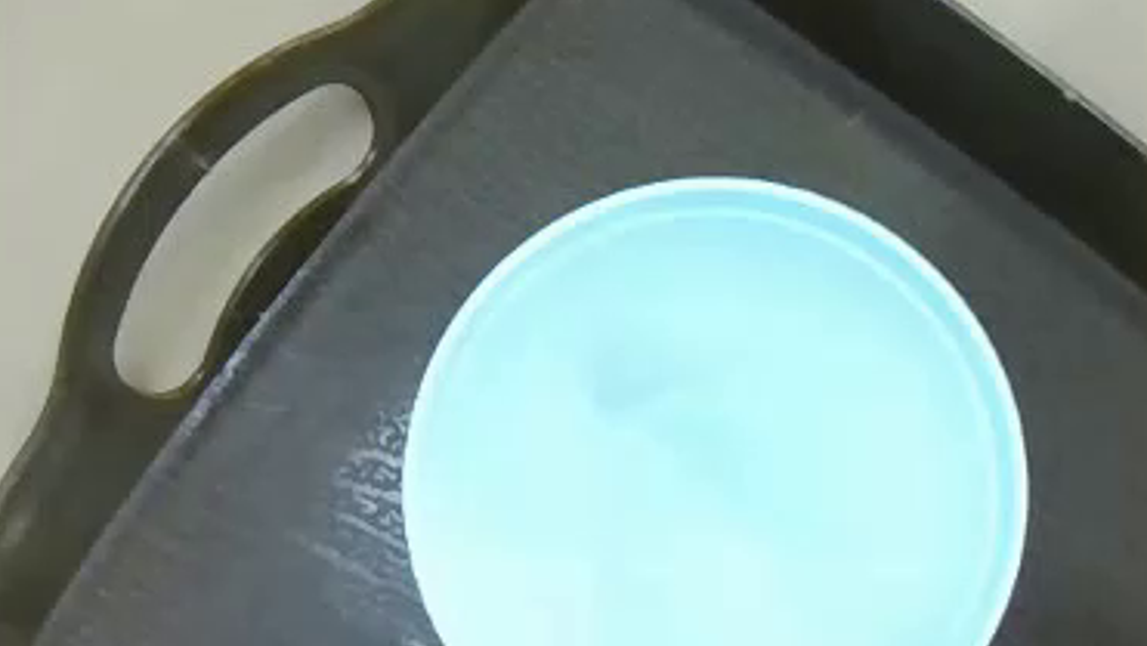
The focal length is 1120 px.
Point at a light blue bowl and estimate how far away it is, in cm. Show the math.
Position in the image: (712, 486)
Edges: (406, 491), (1024, 491)
Apparent size = 1024 − 406 = 618 px
True size ≈ 11.1 cm
Distance from the camera = focal length × true size ÷ apparent size = 1120 × 11.1 ÷ 618 = 20.1 cm
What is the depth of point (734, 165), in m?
0.263
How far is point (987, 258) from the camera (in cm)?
26.7
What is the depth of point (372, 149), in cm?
25.2
